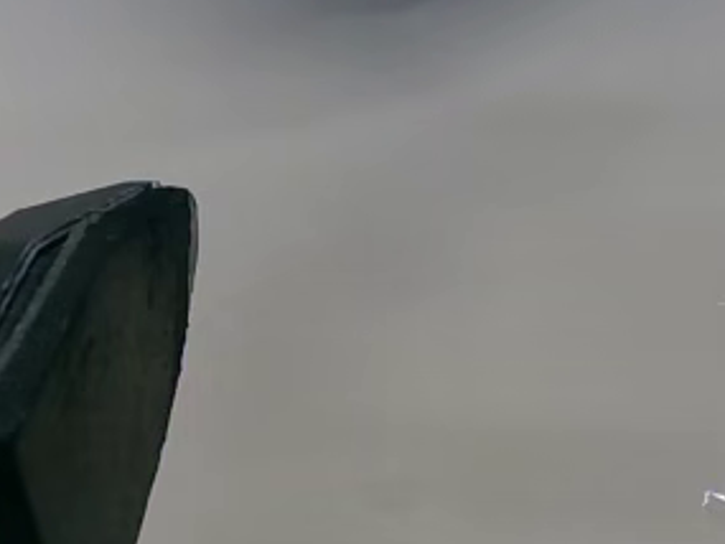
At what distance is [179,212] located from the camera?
0.314 feet

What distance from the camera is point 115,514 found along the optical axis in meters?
0.076

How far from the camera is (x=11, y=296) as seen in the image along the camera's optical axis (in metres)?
0.069

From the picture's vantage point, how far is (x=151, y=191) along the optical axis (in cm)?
8.9

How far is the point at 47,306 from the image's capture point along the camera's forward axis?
0.068m

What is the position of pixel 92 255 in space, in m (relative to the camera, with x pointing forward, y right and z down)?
(0.074, -0.019, -0.001)

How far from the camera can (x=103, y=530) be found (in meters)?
0.073

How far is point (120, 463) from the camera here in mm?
77

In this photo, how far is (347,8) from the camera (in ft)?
0.694

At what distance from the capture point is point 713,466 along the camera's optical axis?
0.141m
